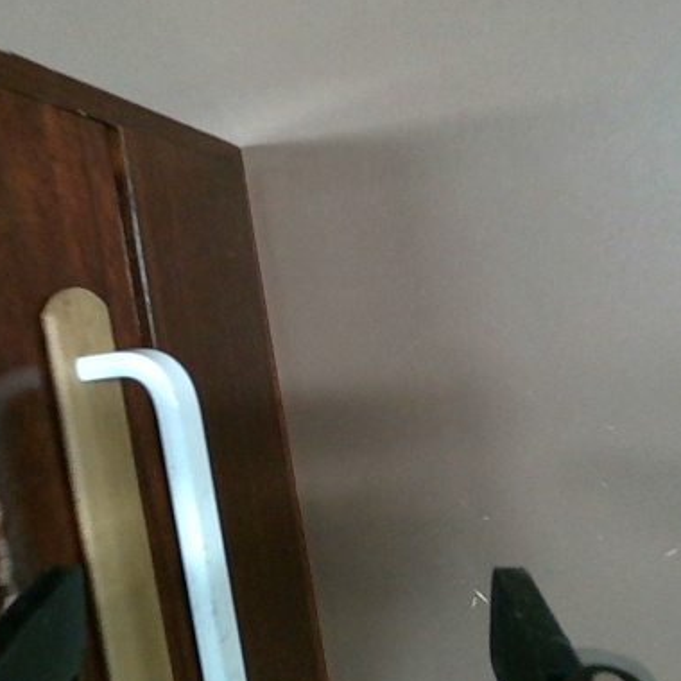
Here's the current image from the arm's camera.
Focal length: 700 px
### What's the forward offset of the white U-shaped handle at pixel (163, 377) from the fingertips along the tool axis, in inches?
Close to 1.4 inches.

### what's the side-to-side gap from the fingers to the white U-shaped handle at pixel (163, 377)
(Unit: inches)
It's 1.4 inches to the left.

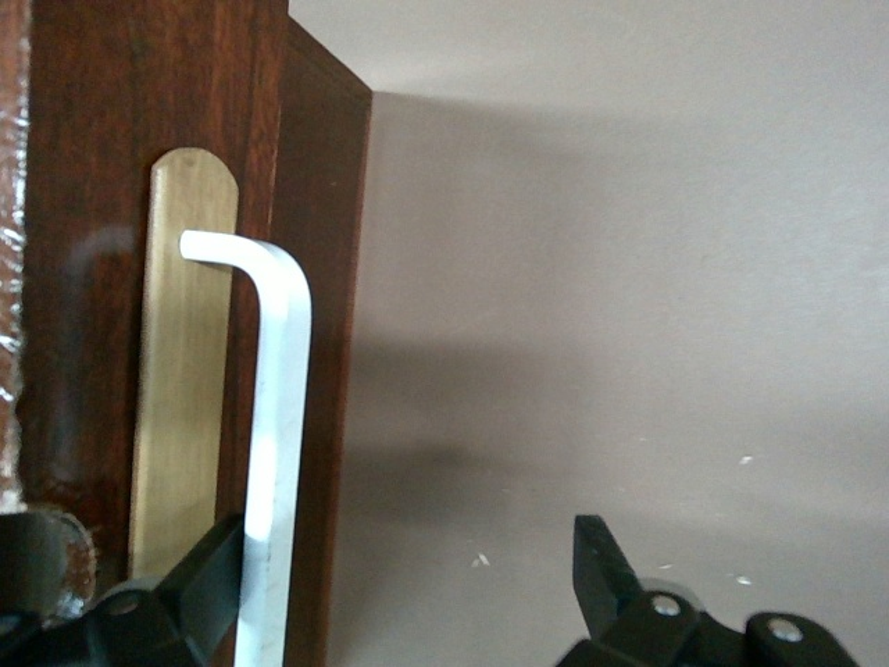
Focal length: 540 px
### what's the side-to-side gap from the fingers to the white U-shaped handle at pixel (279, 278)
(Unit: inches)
It's 1.2 inches to the left.

